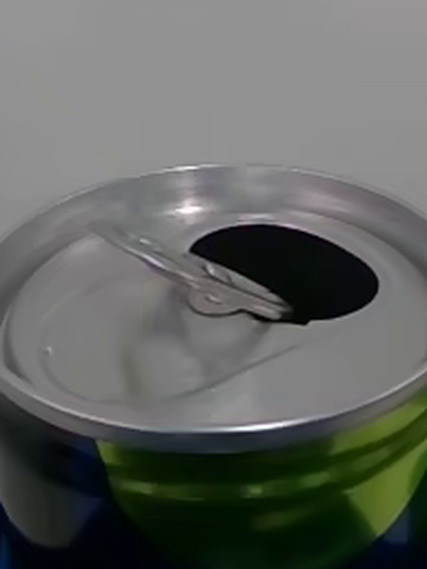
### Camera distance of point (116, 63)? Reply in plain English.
The camera is separated from point (116, 63) by 0.182 metres.

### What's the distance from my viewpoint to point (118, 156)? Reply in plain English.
The camera is separated from point (118, 156) by 0.190 metres.

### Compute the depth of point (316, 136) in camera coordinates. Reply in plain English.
From the lens, point (316, 136) is about 0.201 metres away.

